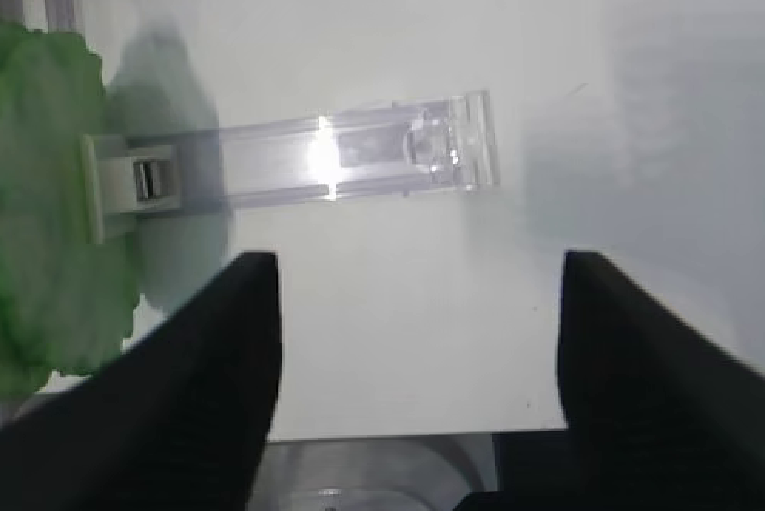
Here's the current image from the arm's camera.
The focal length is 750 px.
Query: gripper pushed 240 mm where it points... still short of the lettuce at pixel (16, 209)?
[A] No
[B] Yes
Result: [A] No
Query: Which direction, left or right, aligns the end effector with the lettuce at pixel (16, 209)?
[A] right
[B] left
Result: [B] left
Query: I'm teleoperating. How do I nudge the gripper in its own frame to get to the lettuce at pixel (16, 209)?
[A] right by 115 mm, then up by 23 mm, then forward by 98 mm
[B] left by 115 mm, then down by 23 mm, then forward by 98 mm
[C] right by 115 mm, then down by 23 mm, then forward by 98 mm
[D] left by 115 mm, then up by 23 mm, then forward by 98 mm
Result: [B] left by 115 mm, then down by 23 mm, then forward by 98 mm
